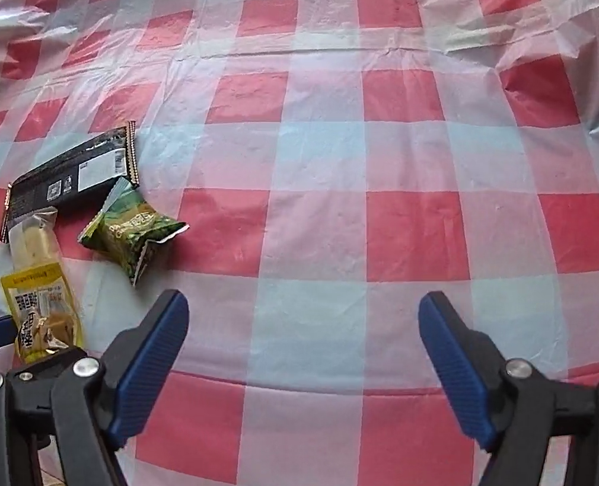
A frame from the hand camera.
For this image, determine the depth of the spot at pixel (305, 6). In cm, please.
Approx. 28.5cm.

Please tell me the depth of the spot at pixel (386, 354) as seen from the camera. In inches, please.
Approx. 6.6in.

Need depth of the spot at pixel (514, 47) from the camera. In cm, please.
Approx. 21.9cm.

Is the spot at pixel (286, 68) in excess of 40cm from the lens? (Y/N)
N.

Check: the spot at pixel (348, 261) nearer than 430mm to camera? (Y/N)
Y.

